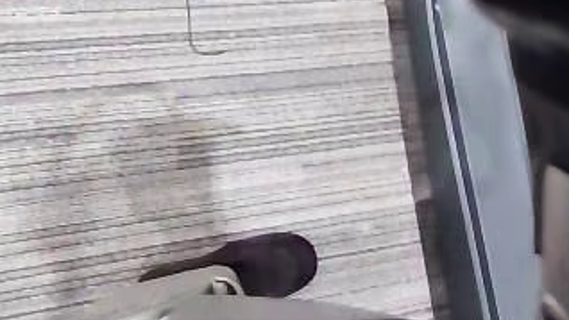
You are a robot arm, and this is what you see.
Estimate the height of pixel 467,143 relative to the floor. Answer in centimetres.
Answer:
13.6 cm
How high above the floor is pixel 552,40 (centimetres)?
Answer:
53.2 cm
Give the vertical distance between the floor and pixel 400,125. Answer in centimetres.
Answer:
0.0 cm
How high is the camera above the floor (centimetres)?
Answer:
58.7 cm
